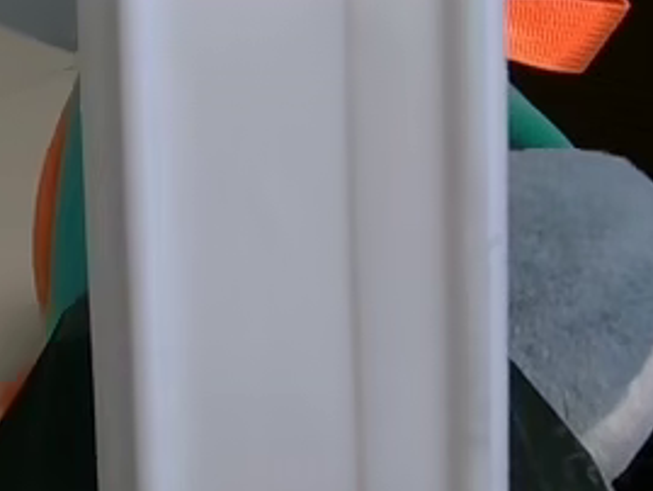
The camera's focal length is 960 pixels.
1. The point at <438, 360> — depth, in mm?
72 millimetres.
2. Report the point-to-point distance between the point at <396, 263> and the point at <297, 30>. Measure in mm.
18 millimetres.
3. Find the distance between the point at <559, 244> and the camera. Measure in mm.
215 millimetres.
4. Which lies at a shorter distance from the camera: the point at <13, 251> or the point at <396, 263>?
The point at <396, 263>.
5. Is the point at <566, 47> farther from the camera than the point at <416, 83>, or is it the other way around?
The point at <566, 47>.
